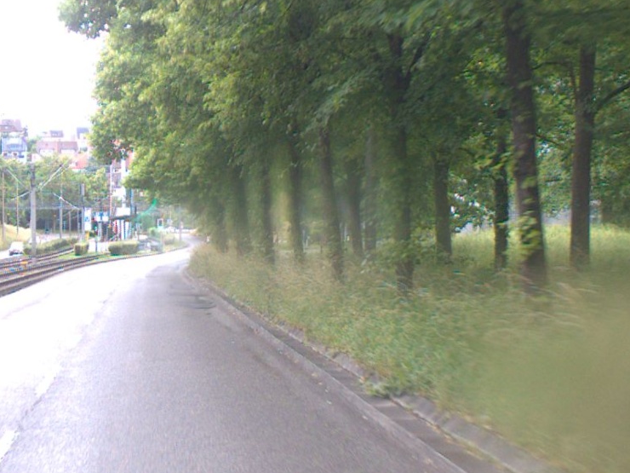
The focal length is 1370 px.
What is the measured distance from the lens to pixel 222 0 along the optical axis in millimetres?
19517

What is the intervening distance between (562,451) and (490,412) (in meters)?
2.01

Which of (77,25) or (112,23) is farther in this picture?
(112,23)

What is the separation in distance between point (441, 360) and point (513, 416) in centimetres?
128

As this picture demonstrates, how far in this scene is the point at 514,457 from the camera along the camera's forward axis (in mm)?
9169

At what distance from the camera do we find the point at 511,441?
9.38 metres

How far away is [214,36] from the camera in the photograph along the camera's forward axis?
61.1 ft

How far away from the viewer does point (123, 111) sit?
38508 mm

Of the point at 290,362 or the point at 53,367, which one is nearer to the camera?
the point at 53,367

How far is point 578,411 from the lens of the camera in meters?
8.47

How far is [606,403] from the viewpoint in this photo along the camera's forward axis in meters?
8.16

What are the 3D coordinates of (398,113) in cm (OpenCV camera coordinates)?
(115, -162, 1924)

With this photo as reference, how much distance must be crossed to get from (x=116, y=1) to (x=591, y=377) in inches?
643

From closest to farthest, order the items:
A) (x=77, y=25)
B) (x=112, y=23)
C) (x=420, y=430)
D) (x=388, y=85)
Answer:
(x=420, y=430) → (x=388, y=85) → (x=77, y=25) → (x=112, y=23)

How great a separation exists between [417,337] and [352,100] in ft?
17.9

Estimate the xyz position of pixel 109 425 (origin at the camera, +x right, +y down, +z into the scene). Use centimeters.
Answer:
(-175, 153, 1159)

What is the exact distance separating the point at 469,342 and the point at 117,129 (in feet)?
114

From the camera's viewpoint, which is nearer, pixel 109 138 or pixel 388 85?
pixel 388 85

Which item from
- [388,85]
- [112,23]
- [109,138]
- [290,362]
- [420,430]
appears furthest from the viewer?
[109,138]

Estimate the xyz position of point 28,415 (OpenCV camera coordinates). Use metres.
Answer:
(-2.53, 1.51, 11.96)

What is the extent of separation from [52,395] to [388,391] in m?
3.32

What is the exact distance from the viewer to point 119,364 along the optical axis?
681 inches

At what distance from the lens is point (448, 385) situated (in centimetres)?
1152
